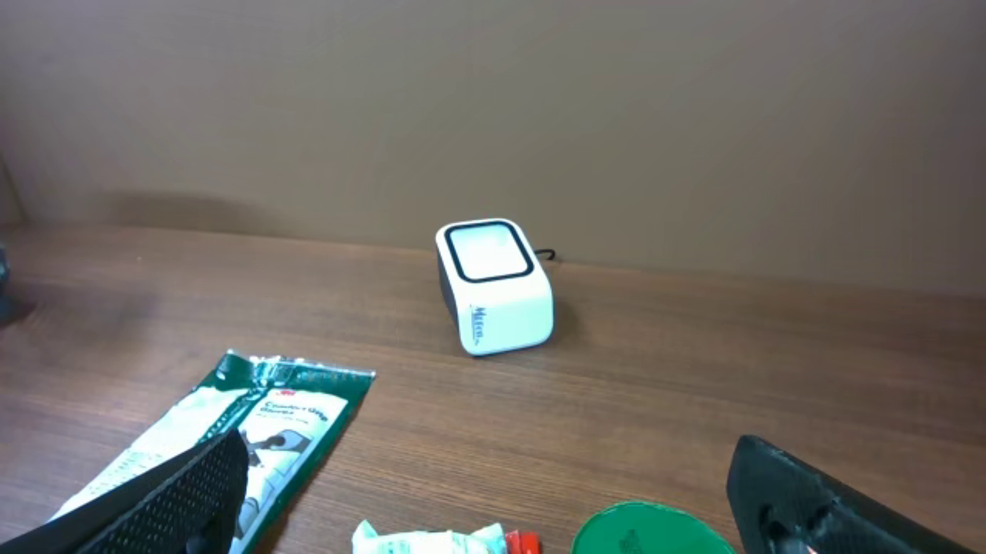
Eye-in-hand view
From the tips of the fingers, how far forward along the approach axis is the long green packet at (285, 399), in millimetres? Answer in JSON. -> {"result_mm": 231}
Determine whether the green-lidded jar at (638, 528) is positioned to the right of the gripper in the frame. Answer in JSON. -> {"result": true}
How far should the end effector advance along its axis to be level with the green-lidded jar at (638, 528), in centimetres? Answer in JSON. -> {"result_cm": 6.5}
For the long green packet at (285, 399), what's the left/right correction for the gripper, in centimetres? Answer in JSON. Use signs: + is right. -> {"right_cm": -15.4}
